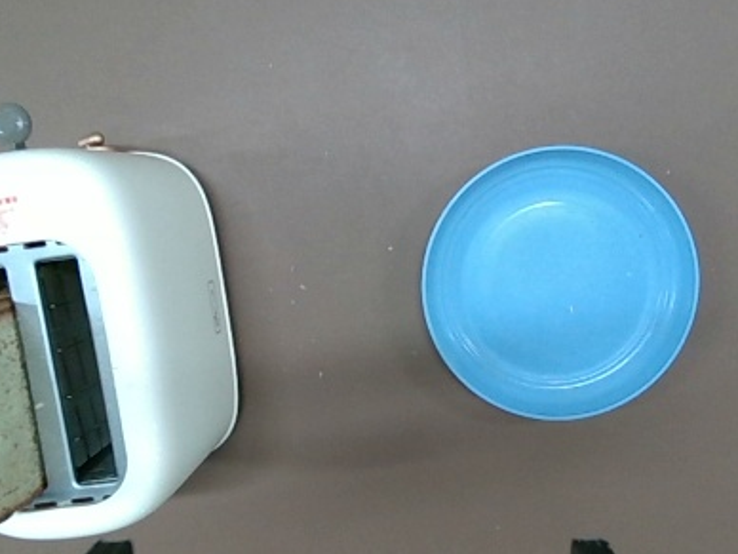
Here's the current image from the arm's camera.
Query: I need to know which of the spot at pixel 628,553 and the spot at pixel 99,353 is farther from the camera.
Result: spot at pixel 628,553
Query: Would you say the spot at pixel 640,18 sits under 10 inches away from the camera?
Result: No
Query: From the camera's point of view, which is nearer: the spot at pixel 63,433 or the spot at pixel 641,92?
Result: spot at pixel 63,433
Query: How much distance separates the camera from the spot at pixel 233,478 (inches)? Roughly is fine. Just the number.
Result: 23
